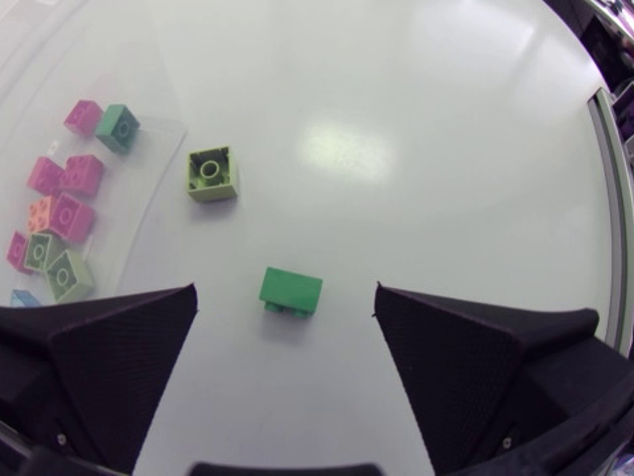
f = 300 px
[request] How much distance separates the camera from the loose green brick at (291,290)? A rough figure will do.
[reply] Roughly 16 centimeters.
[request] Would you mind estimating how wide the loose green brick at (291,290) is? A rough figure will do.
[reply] Roughly 2 centimeters.
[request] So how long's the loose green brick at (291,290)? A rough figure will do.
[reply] Roughly 3 centimeters.
